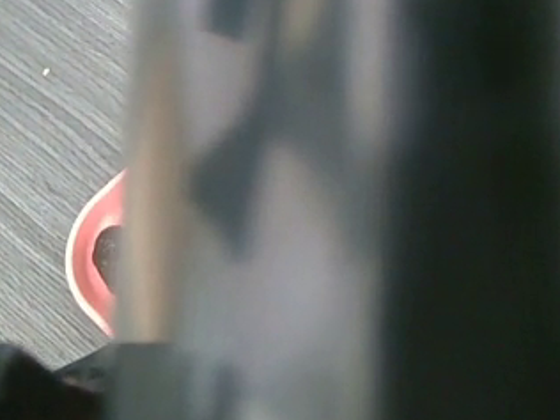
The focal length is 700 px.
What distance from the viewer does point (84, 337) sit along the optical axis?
28.8 centimetres

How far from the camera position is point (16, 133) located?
32.7 cm

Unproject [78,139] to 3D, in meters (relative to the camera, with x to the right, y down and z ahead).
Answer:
(-0.090, -0.032, 0.322)

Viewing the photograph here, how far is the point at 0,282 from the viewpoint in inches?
11.86

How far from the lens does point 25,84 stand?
1.105 ft

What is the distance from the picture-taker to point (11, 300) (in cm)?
29.8

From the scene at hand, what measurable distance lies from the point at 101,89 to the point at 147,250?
0.089 metres

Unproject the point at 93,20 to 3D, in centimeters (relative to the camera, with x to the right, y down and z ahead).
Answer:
(-9.1, -9.3, 34.6)

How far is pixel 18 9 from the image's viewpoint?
354 mm

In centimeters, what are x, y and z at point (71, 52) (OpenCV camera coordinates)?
(-9.9, -7.6, 34.0)

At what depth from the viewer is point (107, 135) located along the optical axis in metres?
0.322

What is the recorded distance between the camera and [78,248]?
290 mm

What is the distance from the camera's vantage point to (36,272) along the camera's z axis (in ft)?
0.988
